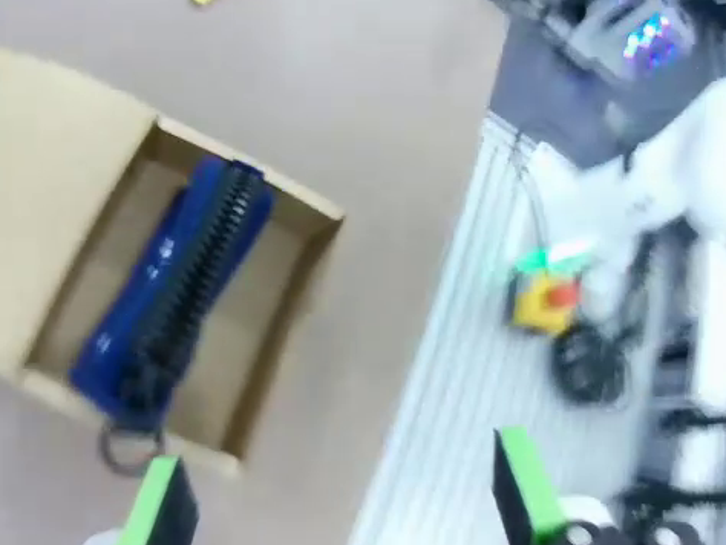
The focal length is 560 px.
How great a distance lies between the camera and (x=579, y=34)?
2.31m

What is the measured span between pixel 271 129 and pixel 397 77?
0.19m

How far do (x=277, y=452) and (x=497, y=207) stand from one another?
0.55 metres

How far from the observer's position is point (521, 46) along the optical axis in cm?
227.9

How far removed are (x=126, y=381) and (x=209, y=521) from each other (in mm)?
203

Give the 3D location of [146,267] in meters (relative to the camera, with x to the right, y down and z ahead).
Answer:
(-0.143, -0.004, 0.347)

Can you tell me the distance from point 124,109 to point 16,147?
9.3cm

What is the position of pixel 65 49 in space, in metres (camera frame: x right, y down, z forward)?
(-0.294, -0.227, 0.468)

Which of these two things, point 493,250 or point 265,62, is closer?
point 265,62

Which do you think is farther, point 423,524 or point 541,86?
point 541,86

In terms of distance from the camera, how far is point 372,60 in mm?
644

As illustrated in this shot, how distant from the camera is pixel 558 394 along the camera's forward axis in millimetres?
851

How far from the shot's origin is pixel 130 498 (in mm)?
415

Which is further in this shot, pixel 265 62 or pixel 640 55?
pixel 640 55

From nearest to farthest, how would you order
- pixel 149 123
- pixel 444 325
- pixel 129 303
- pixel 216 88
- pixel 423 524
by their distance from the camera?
pixel 129 303 < pixel 149 123 < pixel 216 88 < pixel 423 524 < pixel 444 325

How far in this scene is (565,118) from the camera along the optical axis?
7.450ft

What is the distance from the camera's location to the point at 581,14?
91.91 inches

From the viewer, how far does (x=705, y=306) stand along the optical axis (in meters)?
0.97

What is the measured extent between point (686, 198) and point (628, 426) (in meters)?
0.47

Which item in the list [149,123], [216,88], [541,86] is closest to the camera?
[149,123]

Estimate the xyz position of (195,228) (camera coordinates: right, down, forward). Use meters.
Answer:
(-0.110, -0.029, 0.353)

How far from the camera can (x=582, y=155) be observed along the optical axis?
2258 mm
